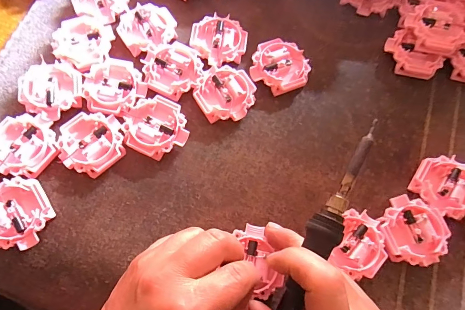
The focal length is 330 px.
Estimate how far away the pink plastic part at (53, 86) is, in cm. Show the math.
Opposite edges: (17, 91), (81, 91)
Actual span ≈ 5.7 cm
Span in the image = 81 - 17 = 64 px
Distance from the camera = focal length · actual span / span in the image = 330 · 5.7 / 64 = 29.4 cm
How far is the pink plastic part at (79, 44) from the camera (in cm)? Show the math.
Opposite edges: (51, 38), (115, 38)
Actual span ≈ 5.9 cm
Span in the image = 115 - 51 = 64 px
Distance from the camera = focal length · actual span / span in the image = 330 · 5.9 / 64 = 30.4 cm
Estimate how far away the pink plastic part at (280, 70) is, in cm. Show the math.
Opposite edges: (249, 68), (311, 68)
Actual span ≈ 5.8 cm
Span in the image = 311 - 249 = 62 px
Distance from the camera = focal length · actual span / span in the image = 330 · 5.8 / 62 = 30.9 cm
